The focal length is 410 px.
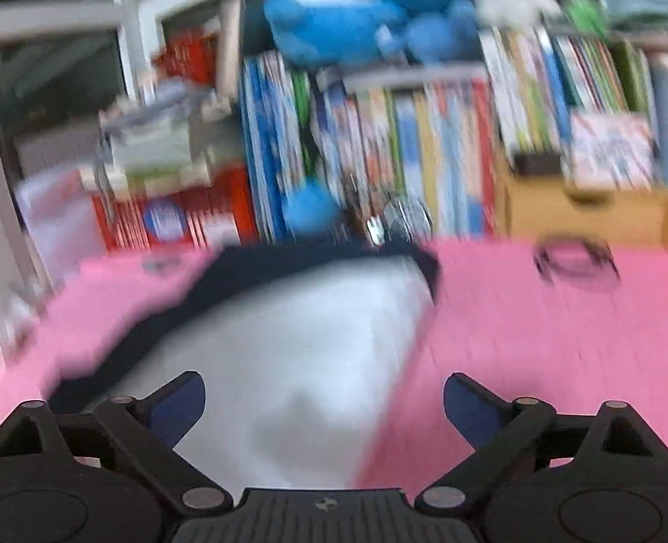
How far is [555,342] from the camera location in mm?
337

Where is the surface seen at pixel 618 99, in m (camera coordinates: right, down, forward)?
(0.398, -0.242, 0.436)

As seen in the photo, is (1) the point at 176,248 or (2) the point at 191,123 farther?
(1) the point at 176,248

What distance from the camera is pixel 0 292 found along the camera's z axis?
1.672ft

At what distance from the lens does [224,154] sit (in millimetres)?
574

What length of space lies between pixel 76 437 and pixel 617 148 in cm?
57.8

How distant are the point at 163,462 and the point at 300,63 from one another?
562 mm

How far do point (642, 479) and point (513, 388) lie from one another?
26.9 centimetres

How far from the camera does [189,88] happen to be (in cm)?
54.6

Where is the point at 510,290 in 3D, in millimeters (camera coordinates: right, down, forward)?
(197, 21, 430)

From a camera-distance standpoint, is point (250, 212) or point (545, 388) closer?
point (545, 388)

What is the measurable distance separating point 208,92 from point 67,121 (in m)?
0.358

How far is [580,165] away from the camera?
1.469ft

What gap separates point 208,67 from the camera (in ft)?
1.843

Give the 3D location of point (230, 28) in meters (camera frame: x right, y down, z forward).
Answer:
(-0.144, -0.346, 0.496)

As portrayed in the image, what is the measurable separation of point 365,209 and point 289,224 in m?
0.113

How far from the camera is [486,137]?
0.498 m

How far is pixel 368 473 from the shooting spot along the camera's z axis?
24.9 centimetres

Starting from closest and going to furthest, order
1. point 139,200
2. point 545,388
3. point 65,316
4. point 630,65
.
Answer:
1. point 545,388
2. point 630,65
3. point 65,316
4. point 139,200

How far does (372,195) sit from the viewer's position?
58.8cm

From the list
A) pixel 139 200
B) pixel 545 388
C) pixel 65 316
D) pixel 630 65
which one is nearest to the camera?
pixel 545 388

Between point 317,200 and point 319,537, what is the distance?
0.532m
